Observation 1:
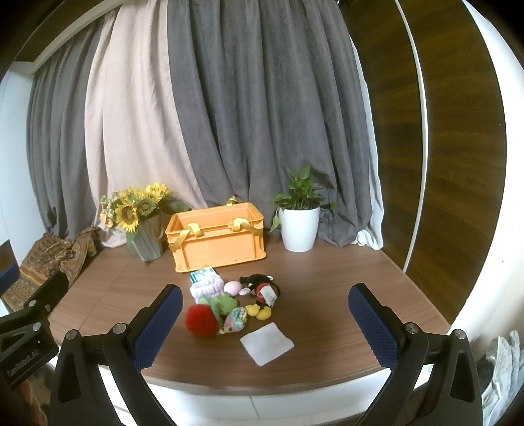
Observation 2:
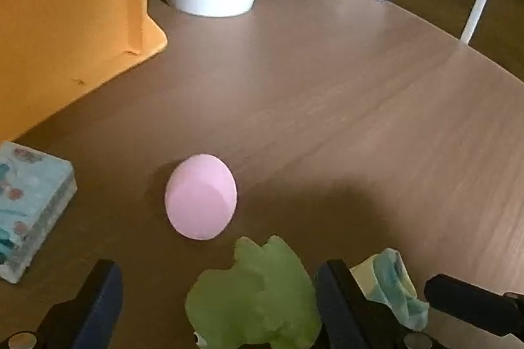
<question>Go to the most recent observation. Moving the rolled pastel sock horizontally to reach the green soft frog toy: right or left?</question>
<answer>left</answer>
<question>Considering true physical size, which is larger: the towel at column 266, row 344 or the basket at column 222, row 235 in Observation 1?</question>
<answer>basket</answer>
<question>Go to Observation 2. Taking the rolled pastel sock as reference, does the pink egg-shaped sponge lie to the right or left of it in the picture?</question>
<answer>left</answer>
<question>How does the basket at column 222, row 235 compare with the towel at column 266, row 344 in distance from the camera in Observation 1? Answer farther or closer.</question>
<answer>farther</answer>
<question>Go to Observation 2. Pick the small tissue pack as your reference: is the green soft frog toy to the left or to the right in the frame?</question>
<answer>right</answer>
